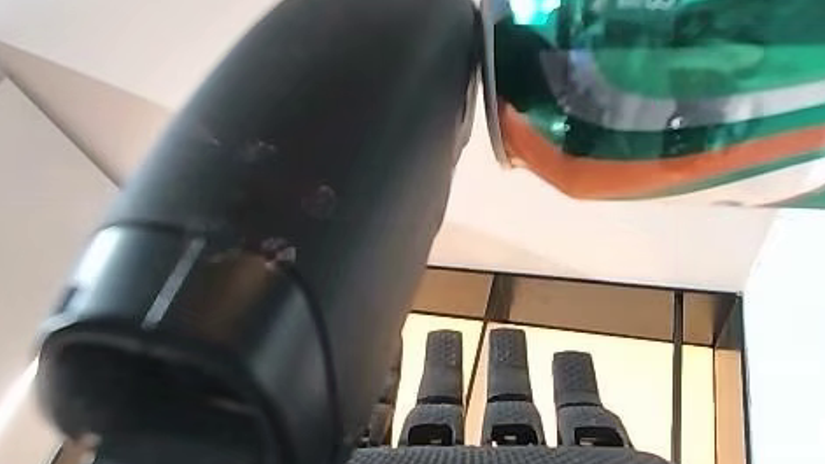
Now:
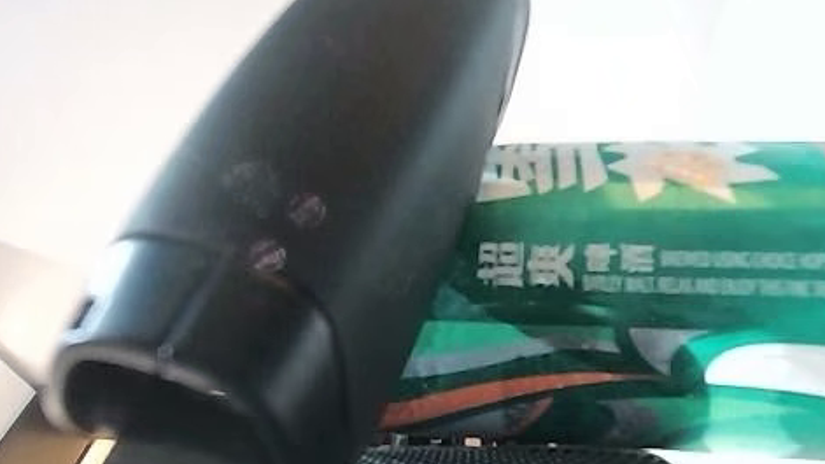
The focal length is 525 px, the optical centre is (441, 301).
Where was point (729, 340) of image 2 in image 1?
out of view
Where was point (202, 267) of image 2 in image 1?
moved
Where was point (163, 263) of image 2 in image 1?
moved
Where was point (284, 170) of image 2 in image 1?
moved
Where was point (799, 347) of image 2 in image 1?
out of view
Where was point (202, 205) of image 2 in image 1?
moved
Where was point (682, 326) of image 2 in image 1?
out of view
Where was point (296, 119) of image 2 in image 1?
moved
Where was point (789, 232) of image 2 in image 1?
out of view
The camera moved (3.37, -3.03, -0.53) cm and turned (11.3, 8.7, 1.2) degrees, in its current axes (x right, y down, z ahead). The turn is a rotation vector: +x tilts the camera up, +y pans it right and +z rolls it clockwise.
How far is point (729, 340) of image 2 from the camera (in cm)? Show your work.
Match in image 1: out of view, so can't triangulate
Estimated depth ≈ 8.3 cm
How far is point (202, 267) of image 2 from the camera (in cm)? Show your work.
Match in image 1: it moved, so can't triangulate
Estimated depth ≈ 5.2 cm
